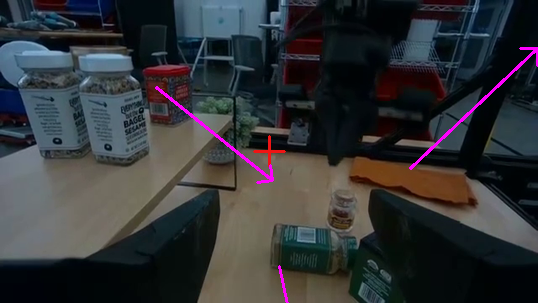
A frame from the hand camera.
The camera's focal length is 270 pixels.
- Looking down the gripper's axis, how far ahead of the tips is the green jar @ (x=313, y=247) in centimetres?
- 17.8 cm
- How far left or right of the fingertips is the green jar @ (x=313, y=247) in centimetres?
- Right 4.1 cm
